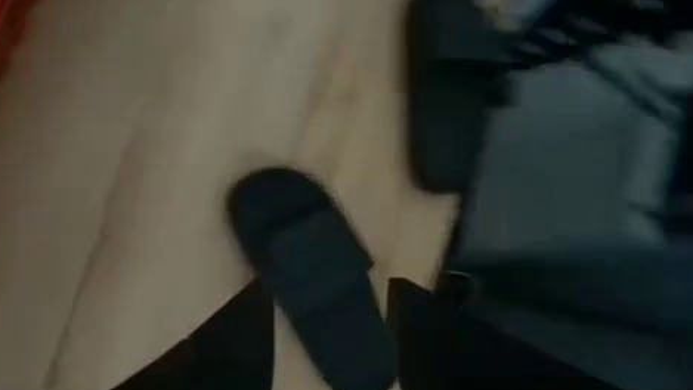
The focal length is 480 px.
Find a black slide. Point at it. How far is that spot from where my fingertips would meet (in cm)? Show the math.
Where the fingertips would meet: pixel (332, 305), depth ≈ 11.0 cm
Black slide: pixel (308, 284), depth ≈ 39.7 cm
Ahead = object depth - fingertip depth = 39.7 - 11.0 = 28.7 cm
Right of the fingertips ≈ 0.6 cm
Down from the fingertips ≈ 3.3 cm
Distance = √(ahead² + right² + down²) = √(28.7² + 0.6² + 3.3²) = 28.9 cm
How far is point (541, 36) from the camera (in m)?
0.666
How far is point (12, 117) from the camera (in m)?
0.363
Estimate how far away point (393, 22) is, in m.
0.501
